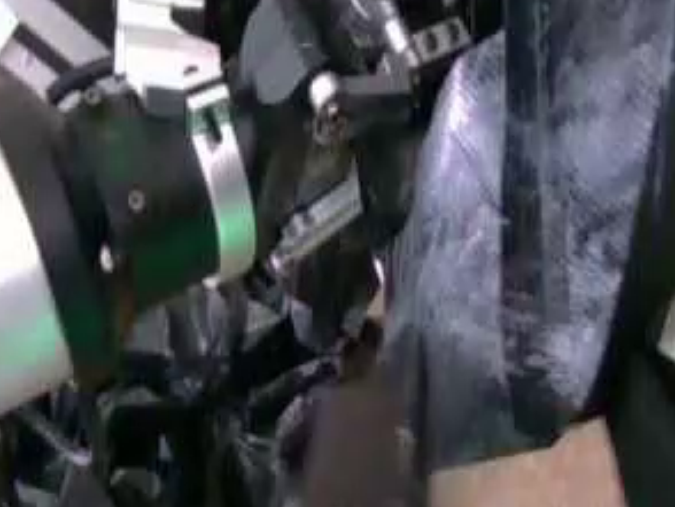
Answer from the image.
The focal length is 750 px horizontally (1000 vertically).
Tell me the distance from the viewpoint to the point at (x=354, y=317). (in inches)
about 31.1 in
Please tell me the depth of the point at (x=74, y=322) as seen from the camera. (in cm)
about 22.1 cm
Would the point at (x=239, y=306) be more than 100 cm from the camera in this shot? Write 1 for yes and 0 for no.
0
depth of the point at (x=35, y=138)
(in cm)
about 21.9 cm
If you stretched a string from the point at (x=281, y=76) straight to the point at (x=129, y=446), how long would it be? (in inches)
about 25.9 in
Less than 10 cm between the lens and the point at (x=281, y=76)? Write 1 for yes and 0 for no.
0
